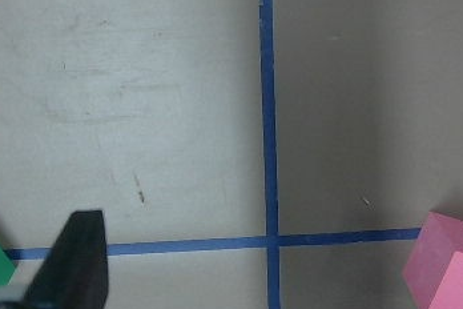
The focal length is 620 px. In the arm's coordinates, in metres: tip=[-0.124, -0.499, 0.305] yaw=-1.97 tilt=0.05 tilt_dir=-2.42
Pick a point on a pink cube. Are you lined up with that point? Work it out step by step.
Pink cube: pixel (442, 268)
Where the gripper would land: (255, 29)
Error right in the picture ≈ 0.132 m
Error up in the picture ≈ -0.170 m
Picture right, in the arm's axes = (cos(yaw), sin(yaw)) = (cos(-1.97), sin(-1.97)) = (-0.389, -0.921)
Picture up, in the arm's axes = (-sin(yaw), cos(yaw)) = (0.921, -0.389)
Move = error right · picture right + error up · picture up = 0.132 · (-0.389, -0.921) + (-0.170) · (0.921, -0.389) = (-0.208, -0.055) m
Goal = tip + move = (-0.124, -0.499) + (-0.208, -0.055) = (-0.332, -0.554) m
Length of the move = √((-0.208)² + (-0.055)²) = 0.215 m
Lined up (within 0.02 m)? 0.215 ≥ 0.02, so no
